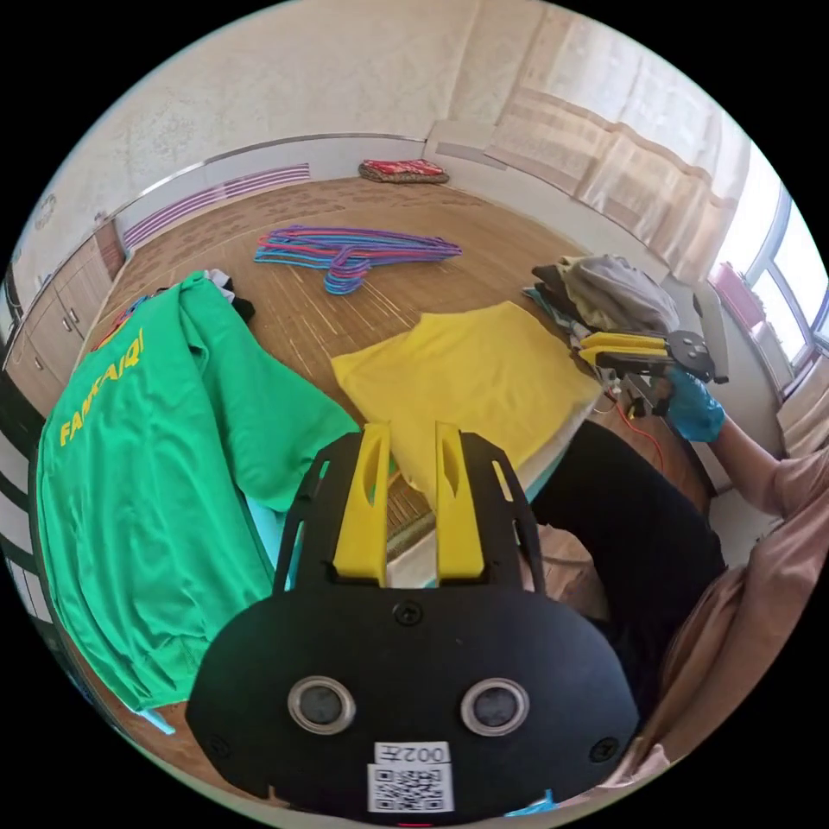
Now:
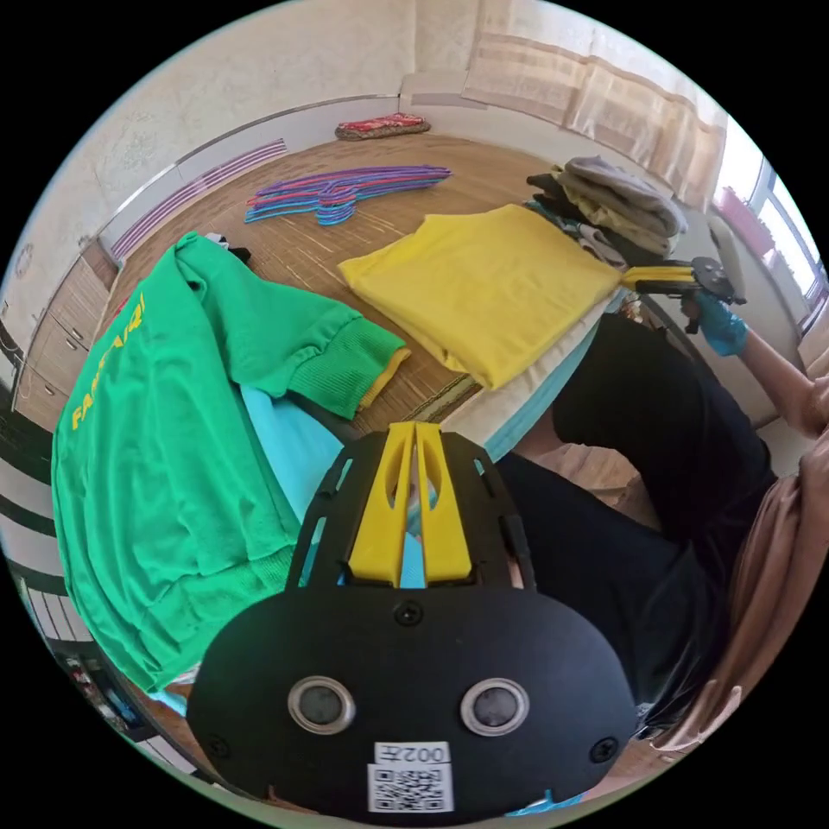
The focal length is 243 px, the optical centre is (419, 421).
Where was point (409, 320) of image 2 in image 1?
[401, 443]
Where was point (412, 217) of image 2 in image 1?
[415, 301]
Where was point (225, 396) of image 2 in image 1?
[230, 498]
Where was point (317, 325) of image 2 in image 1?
[316, 434]
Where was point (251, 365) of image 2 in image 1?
[255, 479]
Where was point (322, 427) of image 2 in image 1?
hidden
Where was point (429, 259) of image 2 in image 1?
[426, 367]
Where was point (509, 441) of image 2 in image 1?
hidden
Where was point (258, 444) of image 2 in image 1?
[264, 555]
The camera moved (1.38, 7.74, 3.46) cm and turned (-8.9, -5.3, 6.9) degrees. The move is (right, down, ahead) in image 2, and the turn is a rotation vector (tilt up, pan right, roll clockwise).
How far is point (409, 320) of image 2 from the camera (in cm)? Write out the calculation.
In image 1: (401, 443)
Lens distortion: small
Without the rotation = (401, 443) rotated by (8.9, 5.3, -6.9) degrees = (424, 406)
Parallax in y = 406 - 320 = 86 px
Pixels from centre = 406 - 421 = -15 px
Depth = (focal length · move down - pixels from centre · move ahead) / parallax = (243 · 7.74 - (-15) · 3.46) / 86 = (1880.82 - (-51.9)) / 86 = 1932.72 / 86 = 22.5 cm
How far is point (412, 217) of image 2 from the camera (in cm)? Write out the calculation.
In image 1: (415, 301)
Lens distortion: too large to triangulate
Estimated depth ≈ 33.9 cm
